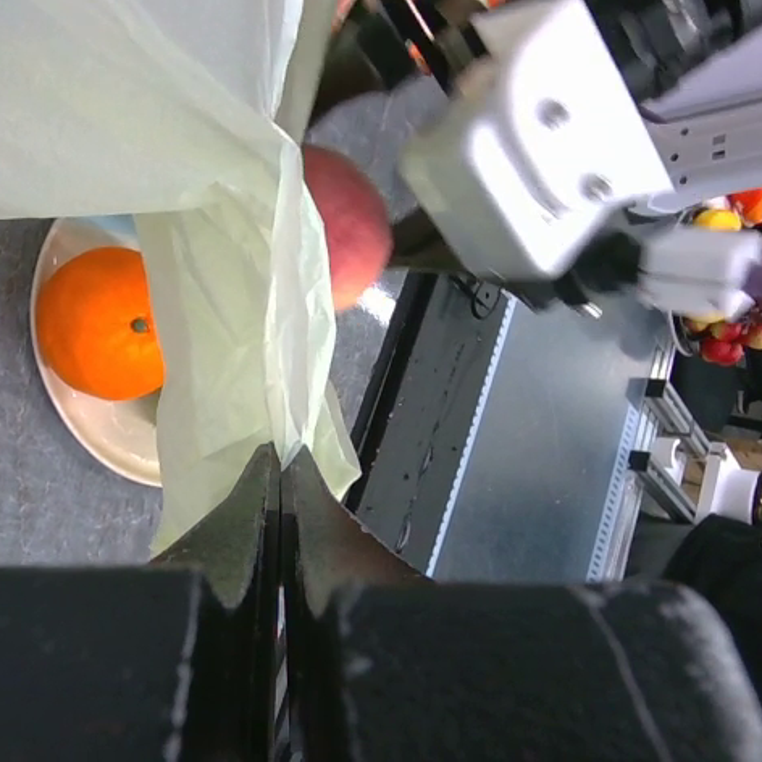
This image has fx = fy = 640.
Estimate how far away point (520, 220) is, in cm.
14.2
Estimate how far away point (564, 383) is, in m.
0.743
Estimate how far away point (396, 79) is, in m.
0.189
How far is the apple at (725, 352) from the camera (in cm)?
90.5
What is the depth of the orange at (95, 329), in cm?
30.5
